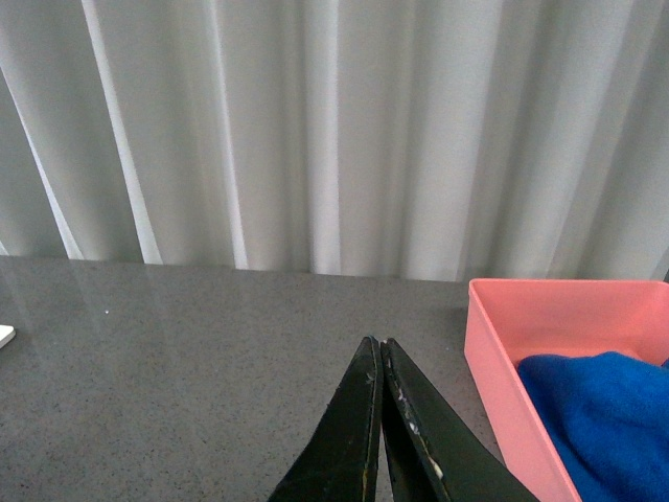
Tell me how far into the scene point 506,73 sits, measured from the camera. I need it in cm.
55.6
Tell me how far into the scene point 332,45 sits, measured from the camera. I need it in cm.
52.8
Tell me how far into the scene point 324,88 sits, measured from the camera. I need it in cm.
56.6
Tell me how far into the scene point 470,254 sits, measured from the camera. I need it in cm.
70.6
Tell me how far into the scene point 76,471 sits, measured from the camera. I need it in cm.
39.5
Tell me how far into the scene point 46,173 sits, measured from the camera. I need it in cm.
65.6
